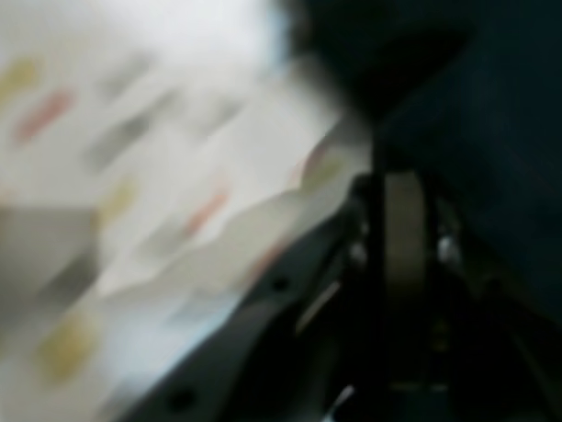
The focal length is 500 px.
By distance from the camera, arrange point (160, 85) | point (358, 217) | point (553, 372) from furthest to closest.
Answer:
point (160, 85) > point (358, 217) > point (553, 372)

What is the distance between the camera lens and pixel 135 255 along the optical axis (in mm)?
136

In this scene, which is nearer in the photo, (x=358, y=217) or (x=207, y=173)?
(x=358, y=217)

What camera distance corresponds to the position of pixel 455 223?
98 millimetres

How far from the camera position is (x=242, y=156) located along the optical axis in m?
0.134

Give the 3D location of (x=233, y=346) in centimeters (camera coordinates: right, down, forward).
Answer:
(-0.6, 2.0, 7.5)

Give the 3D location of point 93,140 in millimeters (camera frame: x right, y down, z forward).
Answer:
(-43, -17, 134)

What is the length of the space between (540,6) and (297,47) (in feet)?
0.215

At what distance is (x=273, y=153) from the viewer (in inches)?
5.27

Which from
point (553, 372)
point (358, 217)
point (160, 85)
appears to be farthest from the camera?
point (160, 85)

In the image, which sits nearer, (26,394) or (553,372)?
(553,372)

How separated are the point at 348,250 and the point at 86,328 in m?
0.078

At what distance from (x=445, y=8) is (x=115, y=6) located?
0.080m

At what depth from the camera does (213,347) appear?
75 mm

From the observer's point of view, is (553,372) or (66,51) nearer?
(553,372)

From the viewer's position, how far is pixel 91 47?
13.2 cm

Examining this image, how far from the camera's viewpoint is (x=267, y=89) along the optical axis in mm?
133

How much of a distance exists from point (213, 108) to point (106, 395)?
0.079m

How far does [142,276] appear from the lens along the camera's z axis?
0.448 ft

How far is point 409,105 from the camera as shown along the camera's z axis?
0.126 metres

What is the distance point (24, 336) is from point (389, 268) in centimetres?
9.5

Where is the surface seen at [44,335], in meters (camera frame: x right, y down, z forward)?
(-0.057, 0.031, 0.138)

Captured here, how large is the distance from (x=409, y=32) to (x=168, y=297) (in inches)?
3.59
